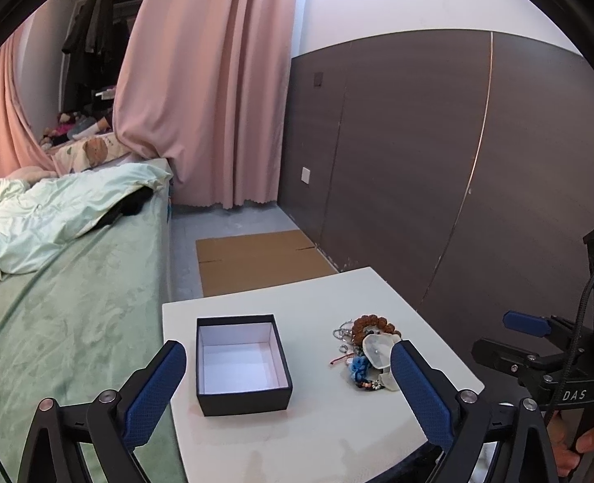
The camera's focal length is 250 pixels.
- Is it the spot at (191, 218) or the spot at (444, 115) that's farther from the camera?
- the spot at (191, 218)
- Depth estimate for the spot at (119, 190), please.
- 0.66 meters
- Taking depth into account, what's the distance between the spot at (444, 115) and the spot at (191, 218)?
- 1.63 meters
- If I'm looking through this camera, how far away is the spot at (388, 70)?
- 0.82 meters
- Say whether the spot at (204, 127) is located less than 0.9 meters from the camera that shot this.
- no
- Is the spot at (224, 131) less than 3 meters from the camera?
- yes
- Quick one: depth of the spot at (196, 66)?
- 1.20 meters
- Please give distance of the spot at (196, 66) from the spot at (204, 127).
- 0.43 meters
